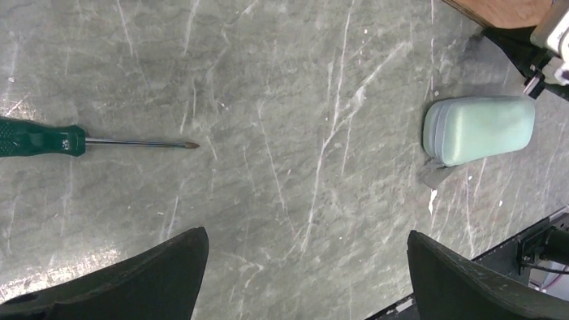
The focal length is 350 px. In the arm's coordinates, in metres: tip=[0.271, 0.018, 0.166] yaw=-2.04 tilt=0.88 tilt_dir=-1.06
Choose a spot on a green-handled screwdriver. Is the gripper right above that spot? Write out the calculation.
Green-handled screwdriver: at (9, 137)
Where the gripper would land: (200, 186)
Error right in the picture ≈ -0.110 m
Error up in the picture ≈ 0.041 m
Picture right, in the arm's axes = (cos(yaw), sin(yaw)) = (cos(-2.04), sin(-2.04)) = (-0.452, -0.892)
Picture up, in the arm's axes = (-sin(yaw), cos(yaw)) = (0.892, -0.452)
Move = error right × picture right + error up × picture up = -0.110 × (-0.452, -0.892) + 0.041 × (0.892, -0.452) = (0.086, 0.080) m
Goal = tip + move = (0.271, 0.018) + (0.086, 0.080) = (0.357, 0.098) m
Distance to move = √(0.086² + 0.080²) = 0.117 m
Lined up (within 0.02 m)? 0.117 ≥ 0.02, so no
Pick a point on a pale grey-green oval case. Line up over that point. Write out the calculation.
Pale grey-green oval case: at (477, 127)
Where the gripper would land: (200, 186)
Error right in the picture ≈ 0.297 m
Error up in the picture ≈ 0.050 m
Picture right, in the arm's axes = (cos(yaw), sin(yaw)) = (cos(-2.04), sin(-2.04)) = (-0.452, -0.892)
Picture up, in the arm's axes = (-sin(yaw), cos(yaw)) = (0.892, -0.452)
Move = error right × picture right + error up × picture up = 0.297 × (-0.452, -0.892) + 0.050 × (0.892, -0.452) = (-0.090, -0.288) m
Goal = tip + move = (0.271, 0.018) + (-0.090, -0.288) = (0.181, -0.270) m
Distance to move = √((-0.090)² + (-0.288)²) = 0.302 m
Lined up before moving (within 0.02 m)? 0.302 ≥ 0.02, so no
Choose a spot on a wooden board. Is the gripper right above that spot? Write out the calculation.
Wooden board: at (499, 16)
Where the gripper would land: (200, 186)
Error right in the picture ≈ 0.376 m
Error up in the picture ≈ 0.188 m
Picture right, in the arm's axes = (cos(yaw), sin(yaw)) = (cos(-2.04), sin(-2.04)) = (-0.452, -0.892)
Picture up, in the arm's axes = (-sin(yaw), cos(yaw)) = (0.892, -0.452)
Move = error right × picture right + error up × picture up = 0.376 × (-0.452, -0.892) + 0.188 × (0.892, -0.452) = (-0.002, -0.420) m
Goal = tip + move = (0.271, 0.018) + (-0.002, -0.420) = (0.269, -0.402) m
Distance to move = √((-0.002)² + (-0.420)²) = 0.420 m
Lined up (within 0.02 m)? 0.420 ≥ 0.02, so no
